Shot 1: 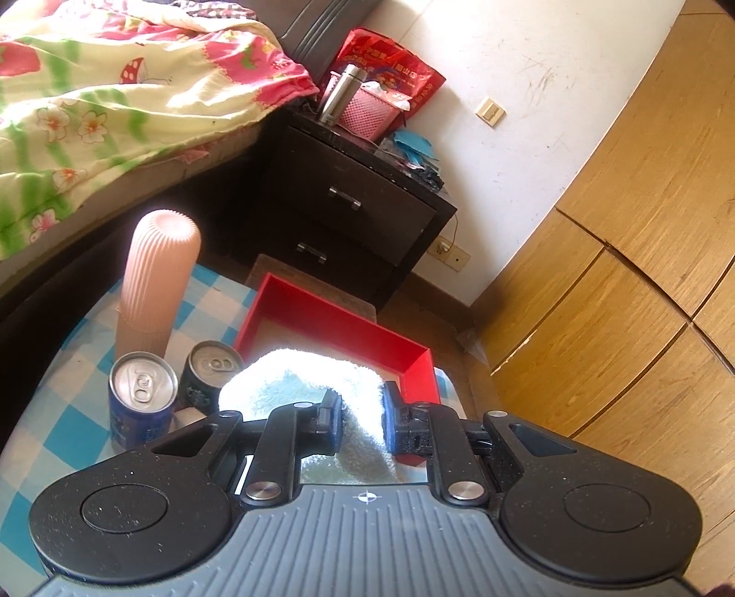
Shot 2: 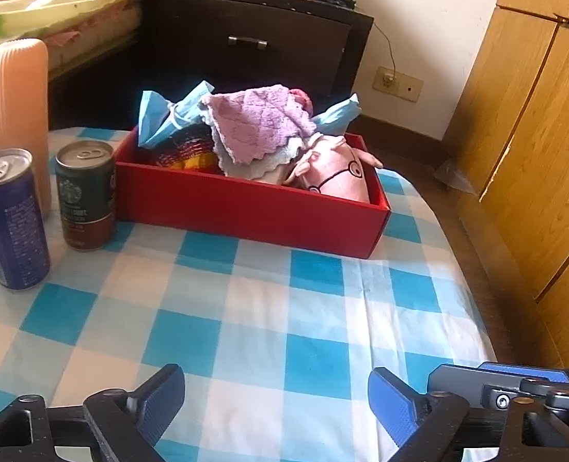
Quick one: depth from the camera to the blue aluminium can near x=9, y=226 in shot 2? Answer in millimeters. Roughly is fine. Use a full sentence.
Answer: From where the picture was taken, the blue aluminium can near x=9, y=226 in shot 2 is about 240 mm away.
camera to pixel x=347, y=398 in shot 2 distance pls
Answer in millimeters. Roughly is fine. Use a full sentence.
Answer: In camera coordinates, pixel x=347, y=398 in shot 2 has a depth of 280 mm.
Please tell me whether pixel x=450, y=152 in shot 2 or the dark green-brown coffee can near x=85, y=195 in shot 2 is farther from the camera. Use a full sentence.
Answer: Between pixel x=450, y=152 in shot 2 and the dark green-brown coffee can near x=85, y=195 in shot 2, the greater distance from the camera belongs to pixel x=450, y=152 in shot 2.
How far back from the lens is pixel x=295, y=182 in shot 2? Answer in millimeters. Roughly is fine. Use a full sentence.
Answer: Pixel x=295, y=182 in shot 2 lies at roughly 411 mm from the camera.
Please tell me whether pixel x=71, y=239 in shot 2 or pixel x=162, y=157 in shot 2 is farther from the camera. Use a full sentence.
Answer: Between pixel x=71, y=239 in shot 2 and pixel x=162, y=157 in shot 2, the one lying at greater depth is pixel x=162, y=157 in shot 2.
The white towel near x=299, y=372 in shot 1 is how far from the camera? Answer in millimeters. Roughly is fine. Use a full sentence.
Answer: The range from the camera to the white towel near x=299, y=372 in shot 1 is 137 mm.
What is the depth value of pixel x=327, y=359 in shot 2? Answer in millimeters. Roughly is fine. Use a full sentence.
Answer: The range from the camera to pixel x=327, y=359 in shot 2 is 307 mm.
